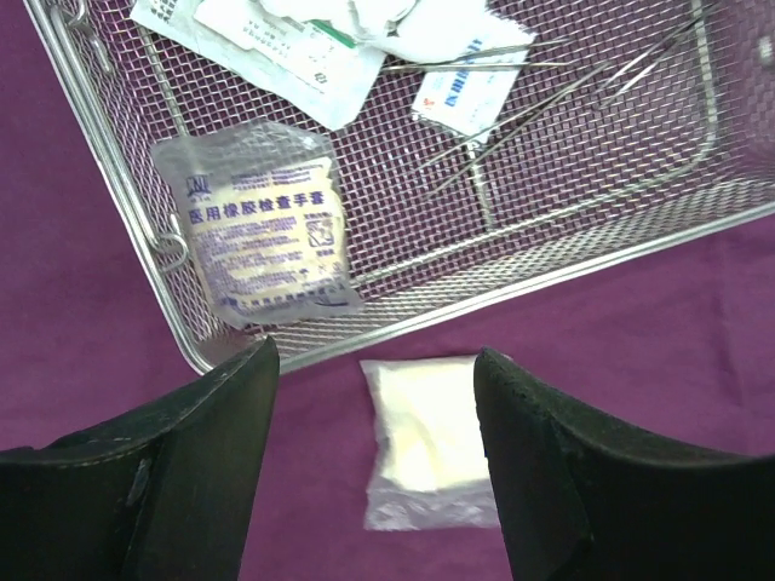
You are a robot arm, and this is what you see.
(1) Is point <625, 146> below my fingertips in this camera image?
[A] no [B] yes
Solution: A
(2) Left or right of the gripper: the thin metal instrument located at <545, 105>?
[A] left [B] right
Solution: B
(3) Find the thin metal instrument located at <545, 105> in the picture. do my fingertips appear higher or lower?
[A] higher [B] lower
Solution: B
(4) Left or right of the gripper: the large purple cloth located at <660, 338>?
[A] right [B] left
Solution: A
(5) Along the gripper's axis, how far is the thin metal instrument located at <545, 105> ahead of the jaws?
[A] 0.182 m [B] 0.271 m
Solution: A
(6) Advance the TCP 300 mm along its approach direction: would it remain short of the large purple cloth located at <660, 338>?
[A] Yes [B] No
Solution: B
